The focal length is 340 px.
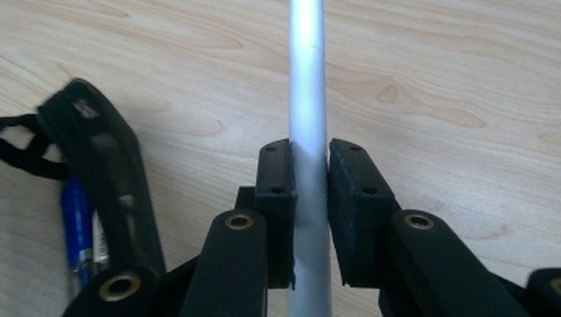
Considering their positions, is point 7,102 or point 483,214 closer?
point 483,214

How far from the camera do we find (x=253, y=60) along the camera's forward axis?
0.762 ft

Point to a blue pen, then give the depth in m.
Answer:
(77, 225), 0.188 m

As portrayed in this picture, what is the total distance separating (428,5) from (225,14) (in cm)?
14.6

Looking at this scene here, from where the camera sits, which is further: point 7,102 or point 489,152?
point 7,102

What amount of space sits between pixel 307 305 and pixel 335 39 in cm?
19.0

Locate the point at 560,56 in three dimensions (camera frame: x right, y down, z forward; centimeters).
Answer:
(17.6, -6.4, 21.4)

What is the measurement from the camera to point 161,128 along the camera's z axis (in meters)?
0.22

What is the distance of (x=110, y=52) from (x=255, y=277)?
244mm

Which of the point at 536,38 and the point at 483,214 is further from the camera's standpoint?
the point at 536,38

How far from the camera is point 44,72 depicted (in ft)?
0.80

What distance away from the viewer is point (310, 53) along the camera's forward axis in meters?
0.11

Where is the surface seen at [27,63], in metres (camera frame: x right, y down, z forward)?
(-0.189, -0.071, 0.248)

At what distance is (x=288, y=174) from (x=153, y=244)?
0.231ft

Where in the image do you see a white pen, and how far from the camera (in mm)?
(308, 85), 106 mm

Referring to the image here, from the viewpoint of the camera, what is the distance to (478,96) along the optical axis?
208 millimetres

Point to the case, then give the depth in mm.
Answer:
[102, 170], 131 mm

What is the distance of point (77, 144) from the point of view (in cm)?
13.6

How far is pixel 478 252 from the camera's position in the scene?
0.572ft

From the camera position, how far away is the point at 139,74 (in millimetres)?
235
